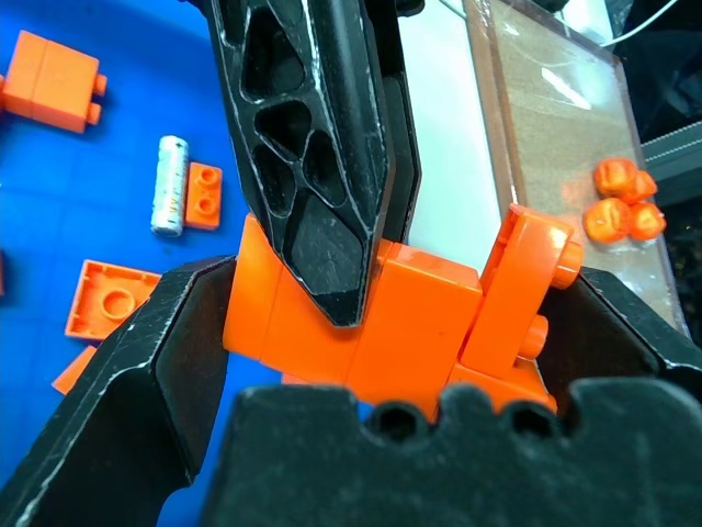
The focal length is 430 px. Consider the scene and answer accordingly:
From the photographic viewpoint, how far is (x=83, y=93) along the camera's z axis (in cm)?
18.4

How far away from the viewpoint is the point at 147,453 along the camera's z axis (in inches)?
2.45

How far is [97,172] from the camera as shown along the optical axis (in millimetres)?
191

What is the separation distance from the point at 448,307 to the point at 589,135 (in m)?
0.440

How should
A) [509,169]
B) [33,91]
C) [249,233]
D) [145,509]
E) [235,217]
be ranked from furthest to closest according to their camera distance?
1. [509,169]
2. [235,217]
3. [33,91]
4. [249,233]
5. [145,509]

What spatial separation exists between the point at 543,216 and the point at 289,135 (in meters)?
0.046

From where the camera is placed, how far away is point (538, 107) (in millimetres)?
393

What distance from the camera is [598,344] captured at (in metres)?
0.072

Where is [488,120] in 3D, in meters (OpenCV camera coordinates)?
(0.117, -0.116, 0.352)

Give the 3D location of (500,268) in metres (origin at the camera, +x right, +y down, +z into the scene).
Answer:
(0.028, 0.001, 0.078)

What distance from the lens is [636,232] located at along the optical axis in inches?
16.08

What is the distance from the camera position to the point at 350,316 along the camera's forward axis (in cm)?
7.8

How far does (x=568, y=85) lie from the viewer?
436mm

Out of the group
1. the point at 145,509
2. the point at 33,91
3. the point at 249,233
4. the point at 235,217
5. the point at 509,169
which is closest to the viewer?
the point at 145,509

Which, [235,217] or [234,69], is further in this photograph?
[235,217]

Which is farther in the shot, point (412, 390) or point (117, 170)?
point (117, 170)

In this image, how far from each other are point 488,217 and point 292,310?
0.942ft

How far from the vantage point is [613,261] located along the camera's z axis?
0.395 m

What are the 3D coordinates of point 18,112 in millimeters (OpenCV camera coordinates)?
(-134, -61, 176)

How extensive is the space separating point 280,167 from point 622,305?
0.062m

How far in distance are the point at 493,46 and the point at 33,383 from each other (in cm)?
40.7

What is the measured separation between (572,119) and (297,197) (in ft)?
1.430
